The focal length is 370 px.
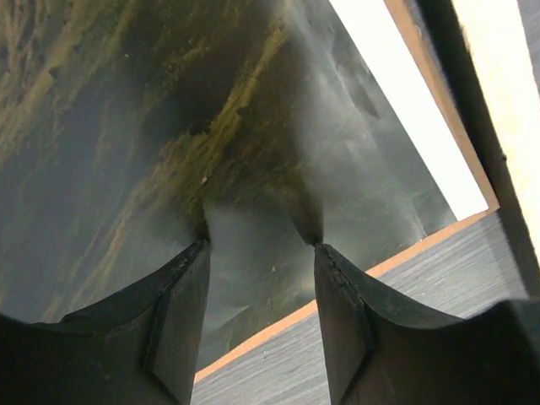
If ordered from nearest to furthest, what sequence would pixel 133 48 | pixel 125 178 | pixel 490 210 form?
1. pixel 133 48
2. pixel 125 178
3. pixel 490 210

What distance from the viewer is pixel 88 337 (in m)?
0.05

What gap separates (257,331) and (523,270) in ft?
0.43

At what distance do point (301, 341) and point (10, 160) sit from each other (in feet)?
0.51

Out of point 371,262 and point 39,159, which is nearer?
point 39,159

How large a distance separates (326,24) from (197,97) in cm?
4.5

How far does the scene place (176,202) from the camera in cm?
13.6

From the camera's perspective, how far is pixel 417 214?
0.15 metres

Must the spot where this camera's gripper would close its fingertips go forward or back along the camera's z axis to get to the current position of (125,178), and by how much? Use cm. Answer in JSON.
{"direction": "back", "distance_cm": 2.0}

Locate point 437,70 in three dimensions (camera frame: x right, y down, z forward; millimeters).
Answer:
(55, -44, 120)

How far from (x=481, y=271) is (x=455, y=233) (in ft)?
0.11

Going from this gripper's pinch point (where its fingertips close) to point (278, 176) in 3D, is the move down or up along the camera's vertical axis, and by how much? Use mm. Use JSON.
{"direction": "up", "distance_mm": 28}

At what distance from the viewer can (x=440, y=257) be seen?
0.17 meters

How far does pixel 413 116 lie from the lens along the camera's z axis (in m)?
0.13

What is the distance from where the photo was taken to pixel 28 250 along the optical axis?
0.465ft

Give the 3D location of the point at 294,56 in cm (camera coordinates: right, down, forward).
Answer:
(0.7, -4.5, 11.2)

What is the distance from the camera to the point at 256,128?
12.4cm

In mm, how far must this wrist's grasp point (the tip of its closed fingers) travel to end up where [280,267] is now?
17

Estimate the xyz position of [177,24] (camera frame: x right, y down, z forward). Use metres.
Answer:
(-0.027, -0.051, 0.104)

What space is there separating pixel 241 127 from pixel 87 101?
1.94 inches

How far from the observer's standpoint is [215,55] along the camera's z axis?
0.11 metres

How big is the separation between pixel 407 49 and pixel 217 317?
13.7 centimetres

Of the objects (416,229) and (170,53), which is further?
(416,229)

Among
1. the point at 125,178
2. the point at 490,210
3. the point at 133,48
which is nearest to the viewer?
the point at 133,48

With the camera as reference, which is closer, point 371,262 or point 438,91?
point 438,91

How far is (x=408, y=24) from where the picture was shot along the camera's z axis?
4.34 inches

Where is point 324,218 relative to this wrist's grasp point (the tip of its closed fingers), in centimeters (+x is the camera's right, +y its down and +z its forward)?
(2.6, -1.2, -0.2)
